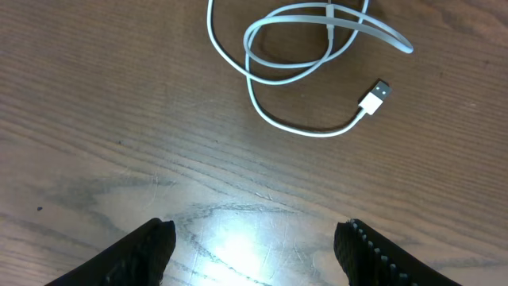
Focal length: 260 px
[request] To grab the plug @ [371, 102], do I steer left or right?
[reply] right
[request] how far till the fingertips are even with the plug @ [371, 102]
I need it in mm.
[reply] 132 millimetres
